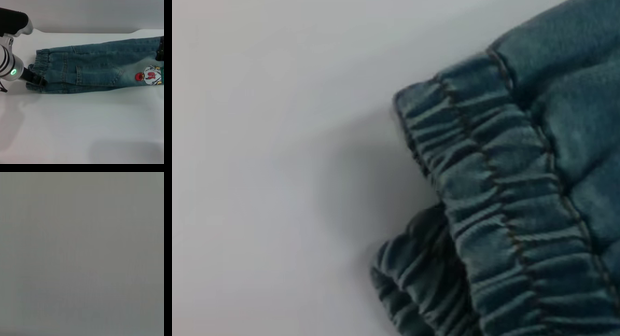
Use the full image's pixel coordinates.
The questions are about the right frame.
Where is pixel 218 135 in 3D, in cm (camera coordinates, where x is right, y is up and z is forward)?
(-7.0, 1.3, 26.5)

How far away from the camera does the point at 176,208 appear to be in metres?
0.251

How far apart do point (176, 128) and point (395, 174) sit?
0.293ft

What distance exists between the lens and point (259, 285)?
238mm

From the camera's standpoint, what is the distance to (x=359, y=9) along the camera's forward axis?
29.0 centimetres

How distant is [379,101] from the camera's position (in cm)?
26.9

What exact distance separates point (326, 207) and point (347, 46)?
0.243 ft

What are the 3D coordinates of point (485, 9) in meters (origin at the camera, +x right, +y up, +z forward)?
(0.040, 0.070, 0.288)

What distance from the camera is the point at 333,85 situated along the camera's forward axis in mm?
273

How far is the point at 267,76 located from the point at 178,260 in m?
0.083

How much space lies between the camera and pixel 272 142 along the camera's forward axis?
0.263 metres

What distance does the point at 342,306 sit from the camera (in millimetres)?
236

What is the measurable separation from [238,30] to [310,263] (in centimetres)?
11.1

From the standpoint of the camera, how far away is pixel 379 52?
11.02 inches
